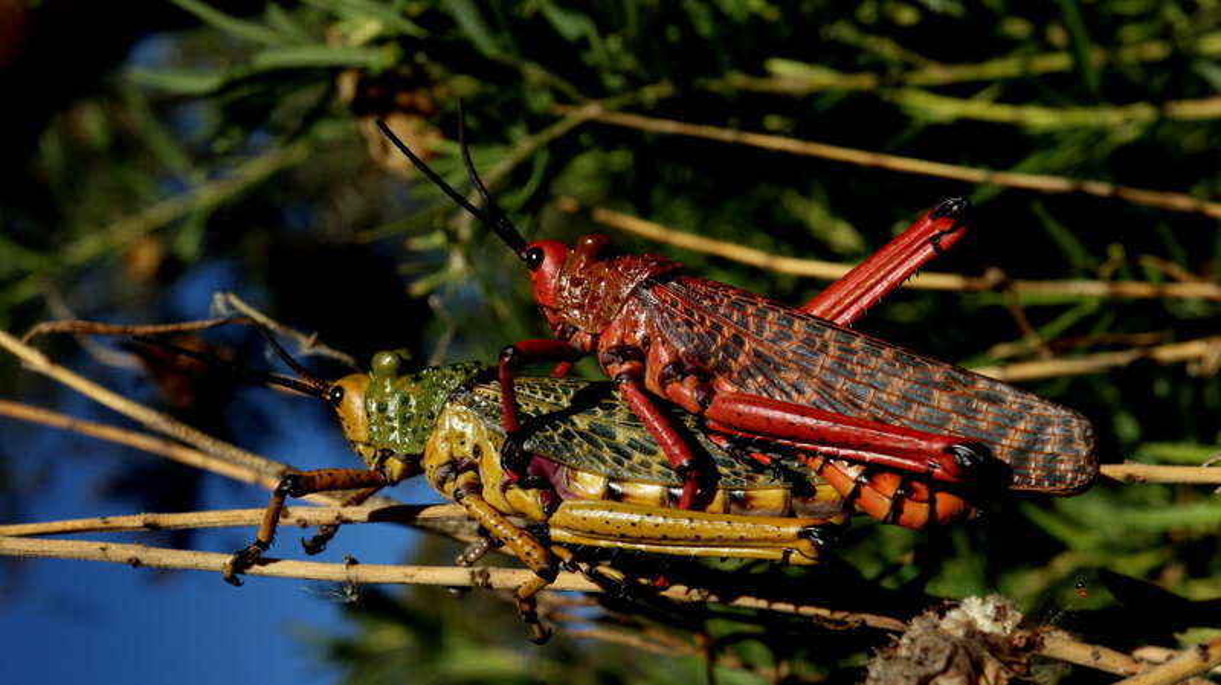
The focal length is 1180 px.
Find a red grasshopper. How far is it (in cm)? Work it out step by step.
Pixel: (791, 369)
Edge pixels: (382, 125), (1096, 467)
Span in the image = sqrt((1096 - 382)^2 + (467 - 125)^2) = 792 px
Actual span: about 8.3 cm
Distance = focal length * actual span / span in the image = 1180 * 8.3 / 792 = 12.4 cm
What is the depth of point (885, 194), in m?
0.176
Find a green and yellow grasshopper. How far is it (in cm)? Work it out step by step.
Pixel: (560, 481)
Edge pixels: (313, 394), (840, 522)
Span in the image = sqrt((840 - 313)^2 + (522 - 394)^2) = 542 px
Actual span: about 5.8 cm
Distance = focal length * actual span / span in the image = 1180 * 5.8 / 542 = 12.6 cm
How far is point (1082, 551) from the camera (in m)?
0.158
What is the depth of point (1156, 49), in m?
0.171
